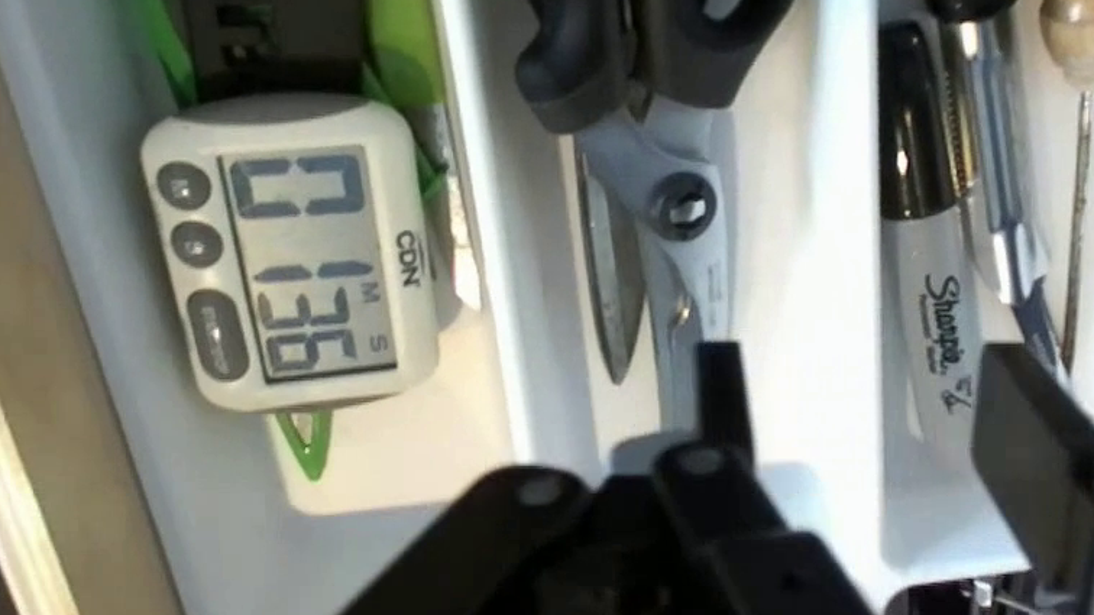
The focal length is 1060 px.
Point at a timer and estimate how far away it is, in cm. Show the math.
Pixel: (275, 168)
Edges: (269, 95), (314, 407)
Apparent size = √((314 − 269)² + (407 − 95)²) = 315 px
Actual size ≈ 8.3 cm
Depth = focal length × actual size / apparent size = 1060 × 8.3 / 315 = 27.9 cm
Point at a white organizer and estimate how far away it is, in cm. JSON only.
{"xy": [275, 559], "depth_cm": 31.7}
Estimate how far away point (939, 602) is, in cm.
34.1
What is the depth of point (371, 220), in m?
0.267
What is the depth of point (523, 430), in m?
0.280
